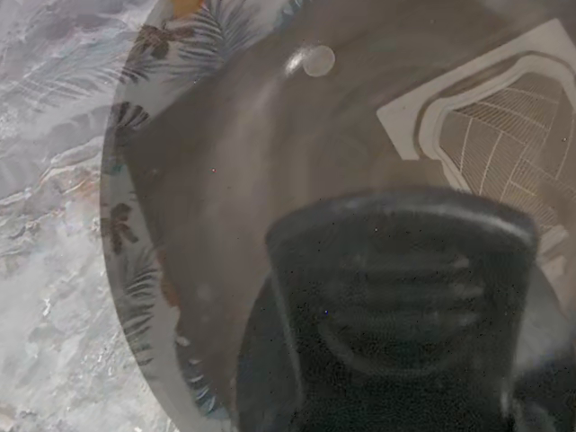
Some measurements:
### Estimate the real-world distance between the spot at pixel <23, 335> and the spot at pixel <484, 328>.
35.2 cm

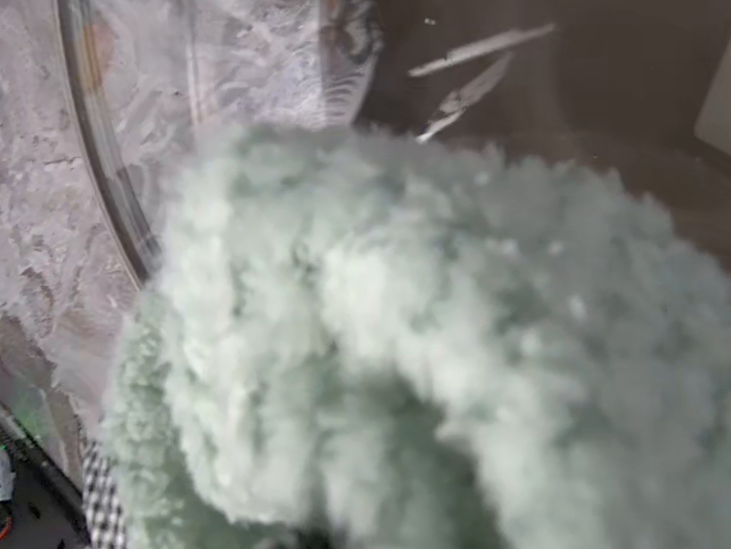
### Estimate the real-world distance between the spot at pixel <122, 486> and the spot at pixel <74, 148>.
45.0 cm

